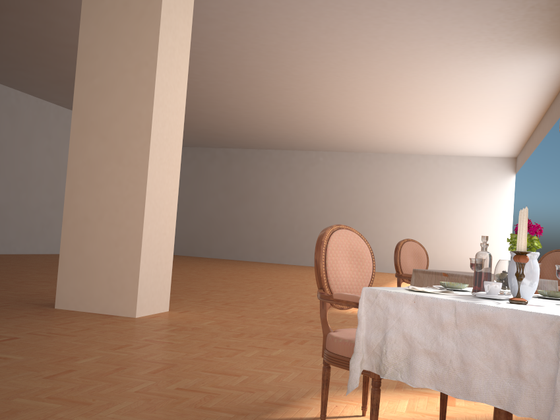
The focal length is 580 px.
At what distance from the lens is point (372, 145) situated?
59.9 feet

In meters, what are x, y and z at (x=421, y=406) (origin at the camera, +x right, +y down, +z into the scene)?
(0.75, 1.05, 3.08)

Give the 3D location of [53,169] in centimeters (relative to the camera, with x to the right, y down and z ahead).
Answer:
(-606, -108, 1596)

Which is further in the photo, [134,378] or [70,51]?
[70,51]

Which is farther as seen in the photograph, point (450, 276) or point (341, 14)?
point (341, 14)

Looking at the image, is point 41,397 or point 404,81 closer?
point 41,397

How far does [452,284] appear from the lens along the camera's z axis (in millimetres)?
2342

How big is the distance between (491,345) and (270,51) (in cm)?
877

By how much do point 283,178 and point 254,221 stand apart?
72.7 inches

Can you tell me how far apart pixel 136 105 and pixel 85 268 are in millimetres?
1655

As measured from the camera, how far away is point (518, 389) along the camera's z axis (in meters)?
1.68

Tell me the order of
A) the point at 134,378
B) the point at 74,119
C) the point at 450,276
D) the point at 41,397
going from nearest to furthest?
the point at 41,397 → the point at 134,378 → the point at 450,276 → the point at 74,119

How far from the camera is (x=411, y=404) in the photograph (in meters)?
3.11

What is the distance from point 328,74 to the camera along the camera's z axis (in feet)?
36.2

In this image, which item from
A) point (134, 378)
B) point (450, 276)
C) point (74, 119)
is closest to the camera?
point (134, 378)

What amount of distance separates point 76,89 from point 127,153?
89cm

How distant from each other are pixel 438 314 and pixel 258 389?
5.22 ft

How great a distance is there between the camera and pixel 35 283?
8.02m

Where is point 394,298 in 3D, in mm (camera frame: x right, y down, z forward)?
(411, 316, 2073)

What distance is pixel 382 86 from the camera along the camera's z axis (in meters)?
11.5

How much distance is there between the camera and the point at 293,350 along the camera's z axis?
444cm

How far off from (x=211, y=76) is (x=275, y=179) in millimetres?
9059

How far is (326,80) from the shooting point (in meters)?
11.4
